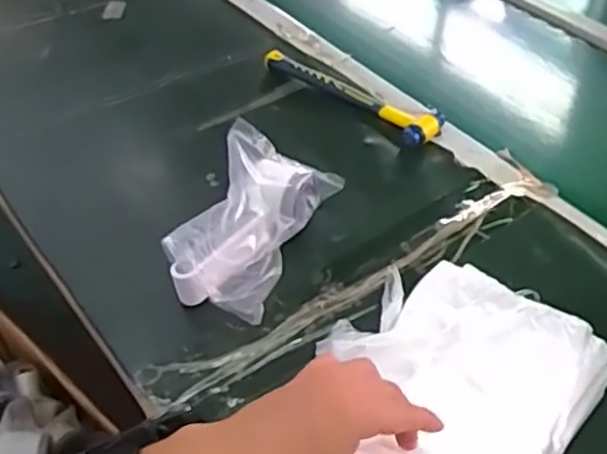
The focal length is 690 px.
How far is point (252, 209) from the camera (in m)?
0.59
